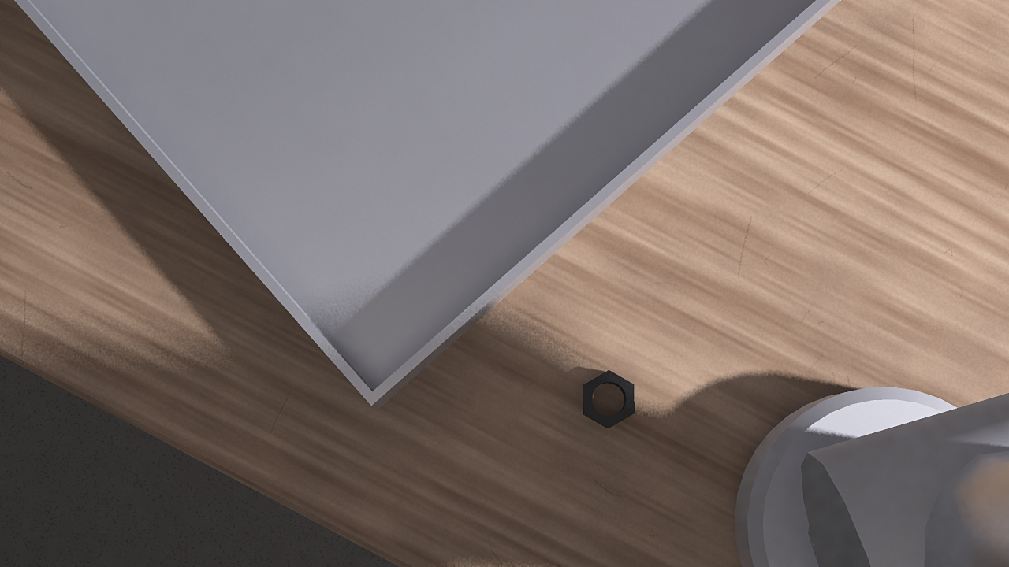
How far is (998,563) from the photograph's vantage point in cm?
31.7

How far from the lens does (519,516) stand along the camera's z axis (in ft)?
1.718

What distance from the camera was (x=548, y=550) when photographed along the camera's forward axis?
0.522 meters

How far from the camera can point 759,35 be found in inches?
21.22

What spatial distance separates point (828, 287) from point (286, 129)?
0.605ft

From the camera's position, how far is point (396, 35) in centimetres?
53.8

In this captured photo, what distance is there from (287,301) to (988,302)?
227 mm

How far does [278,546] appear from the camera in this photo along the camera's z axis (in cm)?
113.2

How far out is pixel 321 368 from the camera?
1.735 feet

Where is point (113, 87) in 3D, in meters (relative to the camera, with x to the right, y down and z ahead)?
(-0.128, -0.064, 0.536)

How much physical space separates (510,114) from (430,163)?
0.102 feet

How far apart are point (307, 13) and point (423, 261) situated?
91 millimetres

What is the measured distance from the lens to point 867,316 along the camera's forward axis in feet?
1.744

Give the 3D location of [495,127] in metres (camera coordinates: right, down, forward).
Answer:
(-0.003, -0.051, 0.535)
